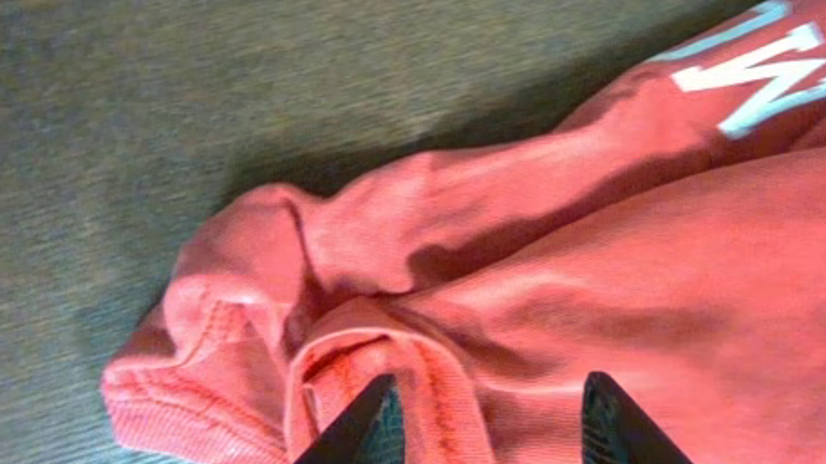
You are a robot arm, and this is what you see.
How far forward of the tool tip is the shirt near (x=731, y=268), along the tool axis? Answer: About 2.8 inches.
Is the shirt near (x=731, y=268) on the gripper's line, within 1 inch? True or false? Answer: False.
